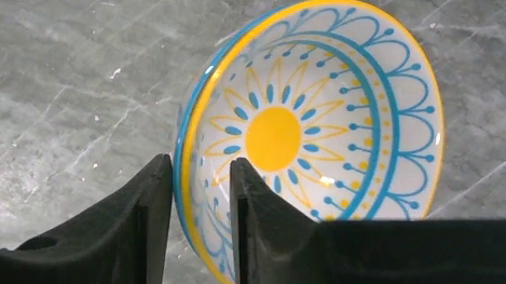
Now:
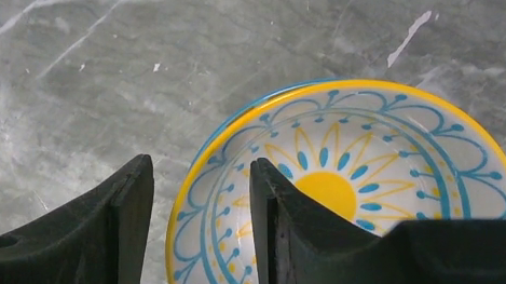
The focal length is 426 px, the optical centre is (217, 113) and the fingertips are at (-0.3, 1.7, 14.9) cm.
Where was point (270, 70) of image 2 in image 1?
[170, 1]
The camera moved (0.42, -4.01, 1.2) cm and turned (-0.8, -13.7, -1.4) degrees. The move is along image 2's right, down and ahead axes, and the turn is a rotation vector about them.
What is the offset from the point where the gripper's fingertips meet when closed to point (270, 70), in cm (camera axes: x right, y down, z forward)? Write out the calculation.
In image 1: (170, 1)
Lens distortion: small
Without the rotation = (170, 1) rotated by (0.8, 13.7, 1.4) degrees = (275, -6)
Disparity in y = -6 − 70 = -76 px
Pixels from centre = -6 − 113 = -119 px
Depth = (focal length × move down − pixels from centre × move ahead) ÷ disparity = (426 × (-4.01) − (-119) × 1.2) ÷ (-76) = (-1708.26 − (-142.8)) ÷ (-76) = -1565.46 ÷ (-76) = 20.6 cm
Right of the camera = (x − centre x) × depth ÷ focal length = (270 − 217) × 20.6 ÷ 426 = 2.6 cm
Down from the camera = (y − centre y) × depth ÷ focal length = (70 − 113) × 20.6 ÷ 426 = -2.1 cm
Offset = (right, down, depth) − fingertips = (2.6, -2.1, 20.6) − (-0.3, 1.7, 14.9) = (2.9, -3.8, 5.7) cm
Between the fingers? no
